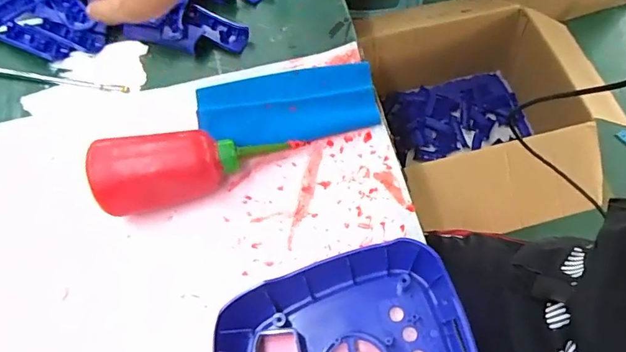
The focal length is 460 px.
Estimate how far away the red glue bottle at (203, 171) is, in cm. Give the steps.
Edges: (85, 164), (306, 142)
Actual size ≈ 19.1 cm
Apparent size = √((306 − 85)² + (164 − 142)²) = 222 px
Distance from the camera = focal length × actual size ÷ apparent size = 460 × 19.1 ÷ 222 = 39.6 cm
